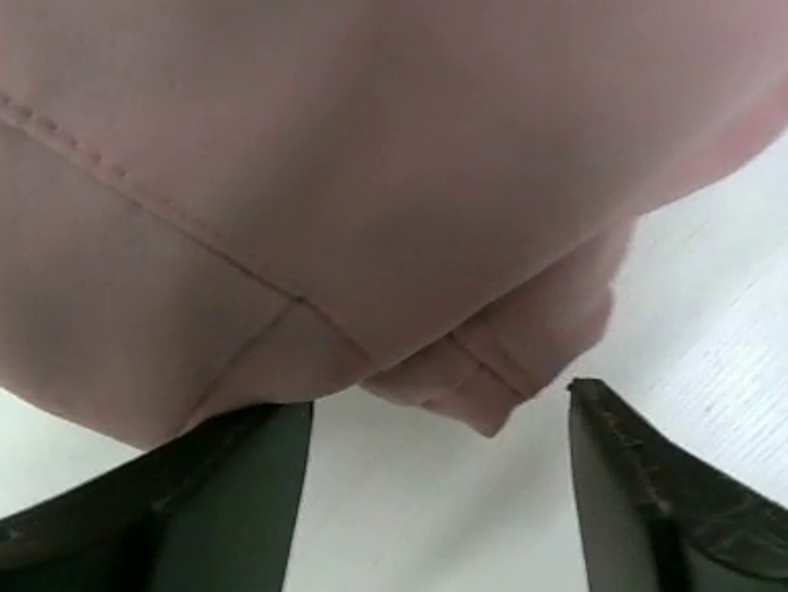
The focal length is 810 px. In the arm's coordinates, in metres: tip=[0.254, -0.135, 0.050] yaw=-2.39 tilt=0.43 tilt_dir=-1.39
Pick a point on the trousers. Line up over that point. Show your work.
Trousers: at (338, 110)
Spot straight below the gripper: (439, 393)
Error right in the image ≈ -0.015 m
Error up in the image ≈ 0.055 m
Image right, in the arm's axes = (cos(yaw), sin(yaw)) = (cos(-2.39), sin(-2.39)) = (-0.731, -0.683)
Image up, in the arm's axes = (-sin(yaw), cos(yaw)) = (0.683, -0.731)
Move = error right × image right + error up × image up = -0.015 × (-0.731, -0.683) + 0.055 × (0.683, -0.731) = (0.049, -0.030) m
Target = tip + move = (0.254, -0.135) + (0.049, -0.030) = (0.303, -0.165) m
Length of the move = √(0.049² + (-0.030)²) = 0.057 m
Lined up before moving (within 0.02 m)? 0.057 ≥ 0.02, so no
